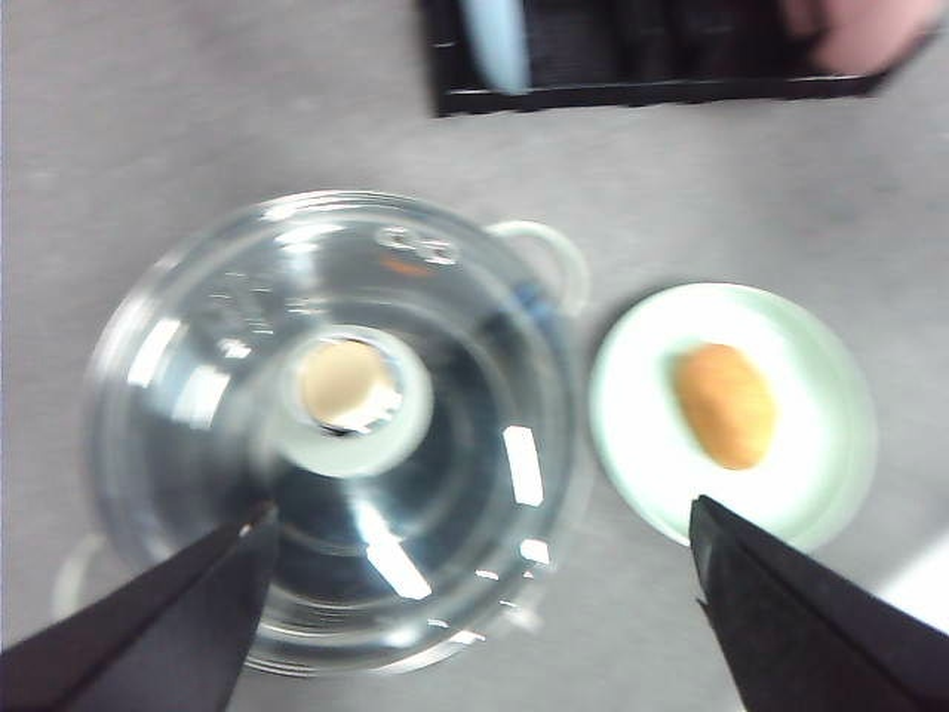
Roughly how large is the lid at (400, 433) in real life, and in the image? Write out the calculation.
True size ≈ 23.4 cm
Endpoints: (89, 433), (571, 433)
Size in the image = 571 − 89 = 482 px
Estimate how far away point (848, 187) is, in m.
0.60
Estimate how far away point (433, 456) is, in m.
0.44
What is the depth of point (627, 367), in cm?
50.8
